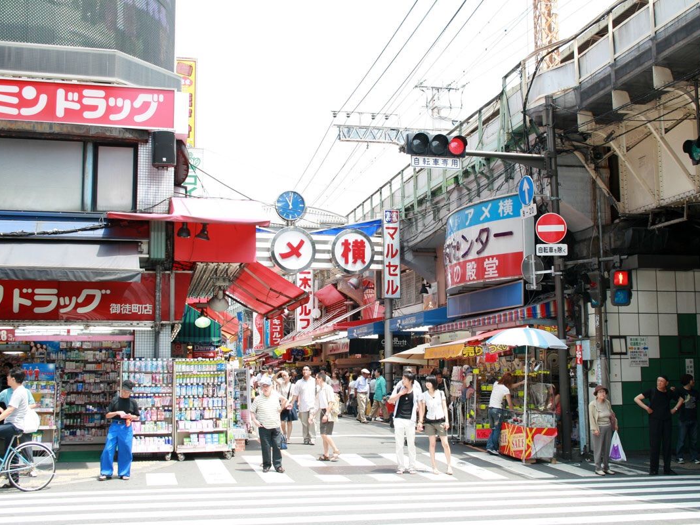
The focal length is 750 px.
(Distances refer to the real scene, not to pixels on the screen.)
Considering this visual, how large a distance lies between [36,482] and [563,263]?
37.2ft

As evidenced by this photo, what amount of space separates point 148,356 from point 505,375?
321 inches

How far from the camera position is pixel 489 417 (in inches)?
728

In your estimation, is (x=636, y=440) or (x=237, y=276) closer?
(x=636, y=440)

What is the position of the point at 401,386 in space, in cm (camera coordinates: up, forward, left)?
(-237, 1430, -99)

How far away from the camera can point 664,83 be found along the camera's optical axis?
13.7 m

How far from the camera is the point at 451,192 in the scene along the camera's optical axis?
25.5 m

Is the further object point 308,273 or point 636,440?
point 308,273

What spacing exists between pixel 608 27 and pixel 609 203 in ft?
14.4

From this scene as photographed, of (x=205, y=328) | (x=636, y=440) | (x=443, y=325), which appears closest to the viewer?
(x=636, y=440)

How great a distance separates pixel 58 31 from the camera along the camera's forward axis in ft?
55.5

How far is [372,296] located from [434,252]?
6498 mm

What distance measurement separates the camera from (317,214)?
41705mm

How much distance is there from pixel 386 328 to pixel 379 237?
3.44 m

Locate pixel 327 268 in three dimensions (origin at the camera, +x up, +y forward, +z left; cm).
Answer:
(-20, 2657, 81)

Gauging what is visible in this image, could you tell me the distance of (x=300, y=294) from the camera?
19.9 m

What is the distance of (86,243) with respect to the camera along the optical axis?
15976 millimetres

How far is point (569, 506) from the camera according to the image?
10731 mm

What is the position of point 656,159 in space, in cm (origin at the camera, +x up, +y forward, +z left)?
(229, 1639, -678)

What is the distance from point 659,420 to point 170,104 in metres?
12.1

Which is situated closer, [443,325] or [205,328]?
[443,325]

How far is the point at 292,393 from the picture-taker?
61.7 feet

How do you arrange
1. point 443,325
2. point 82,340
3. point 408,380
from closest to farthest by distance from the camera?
point 408,380, point 82,340, point 443,325
